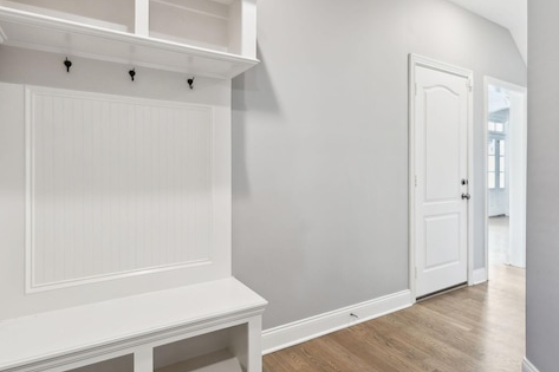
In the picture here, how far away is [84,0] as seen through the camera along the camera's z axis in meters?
1.47

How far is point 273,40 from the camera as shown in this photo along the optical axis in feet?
6.76

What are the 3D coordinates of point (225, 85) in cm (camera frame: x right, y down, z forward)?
(-31, -57, 185)

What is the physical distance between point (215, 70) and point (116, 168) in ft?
2.33

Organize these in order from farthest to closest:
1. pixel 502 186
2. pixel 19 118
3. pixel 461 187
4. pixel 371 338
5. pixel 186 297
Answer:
pixel 502 186, pixel 461 187, pixel 371 338, pixel 186 297, pixel 19 118

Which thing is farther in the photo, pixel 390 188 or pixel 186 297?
pixel 390 188

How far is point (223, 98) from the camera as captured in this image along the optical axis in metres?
1.86

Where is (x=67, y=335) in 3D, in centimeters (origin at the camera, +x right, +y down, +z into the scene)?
(-82, 58, 128)

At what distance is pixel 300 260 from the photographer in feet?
7.38

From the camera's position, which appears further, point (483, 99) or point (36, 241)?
point (483, 99)

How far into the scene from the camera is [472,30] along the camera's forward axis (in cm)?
329

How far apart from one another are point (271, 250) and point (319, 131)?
2.89 feet

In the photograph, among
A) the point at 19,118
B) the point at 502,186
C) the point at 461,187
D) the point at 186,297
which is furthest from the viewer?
the point at 502,186

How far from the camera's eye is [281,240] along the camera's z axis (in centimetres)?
216

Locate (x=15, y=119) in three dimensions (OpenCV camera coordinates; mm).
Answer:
(-1124, -284, 1374)

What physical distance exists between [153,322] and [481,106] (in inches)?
140

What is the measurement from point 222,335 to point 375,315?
4.30 ft

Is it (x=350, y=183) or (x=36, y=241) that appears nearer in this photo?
(x=36, y=241)

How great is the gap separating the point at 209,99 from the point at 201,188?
1.63ft

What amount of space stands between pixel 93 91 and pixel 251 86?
85 cm

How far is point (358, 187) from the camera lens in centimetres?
254

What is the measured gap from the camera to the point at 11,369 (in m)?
1.11

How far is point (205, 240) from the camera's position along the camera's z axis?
185 cm
